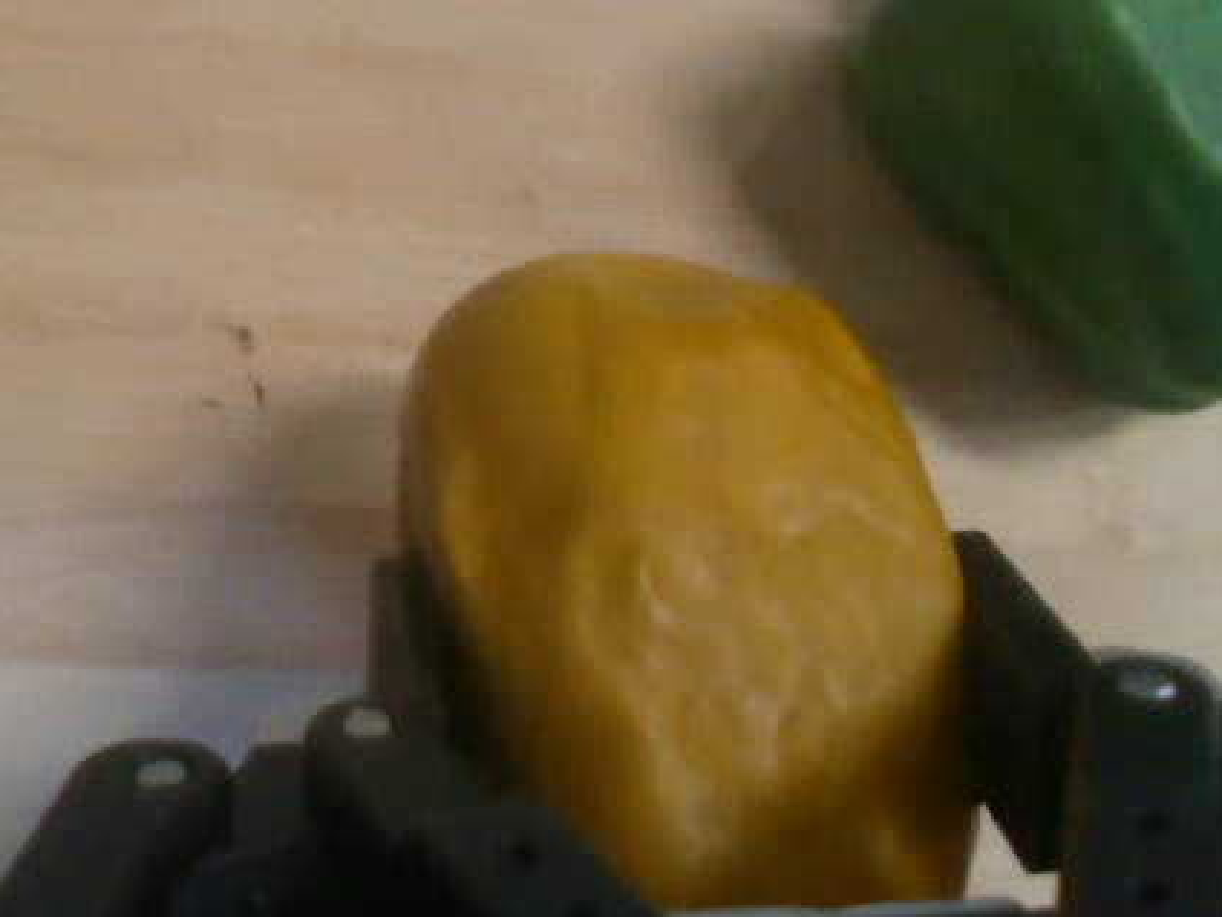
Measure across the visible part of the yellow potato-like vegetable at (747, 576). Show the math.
Real size ≈ 4.8 cm
Endpoints: (441, 593), (954, 566)
Size in pixels = √((954 − 441)² + (593 − 566)²) = 514 px
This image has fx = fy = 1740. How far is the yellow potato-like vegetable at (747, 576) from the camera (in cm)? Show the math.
Depth = focal length × real size / size in pixels = 1740 × 4.8 / 514 = 16.2 cm
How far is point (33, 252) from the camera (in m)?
0.26
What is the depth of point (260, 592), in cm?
25.0
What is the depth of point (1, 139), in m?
0.26
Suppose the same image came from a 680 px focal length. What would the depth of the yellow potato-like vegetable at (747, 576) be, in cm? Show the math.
Depth = focal length × real size / size in pixels = 680 × 4.8 / 514 = 6.4 cm
